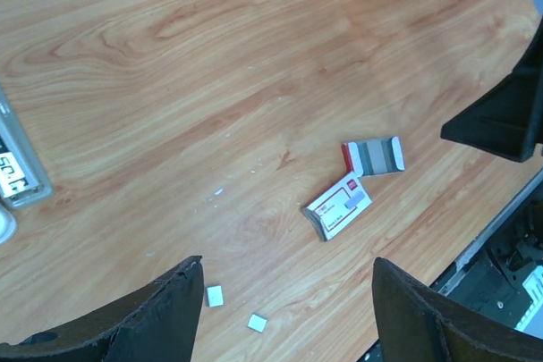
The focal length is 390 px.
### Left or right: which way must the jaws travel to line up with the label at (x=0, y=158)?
Left.

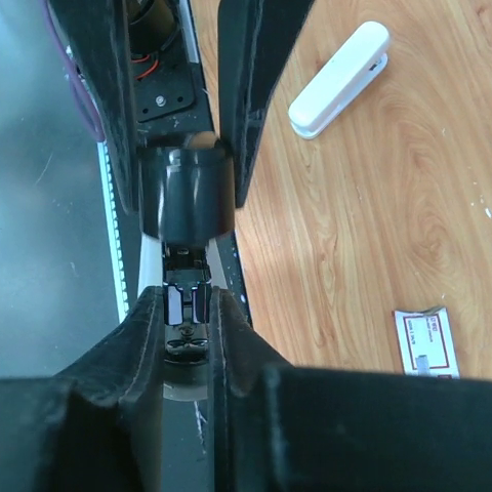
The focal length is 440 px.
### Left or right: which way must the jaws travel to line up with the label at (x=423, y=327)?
Right.

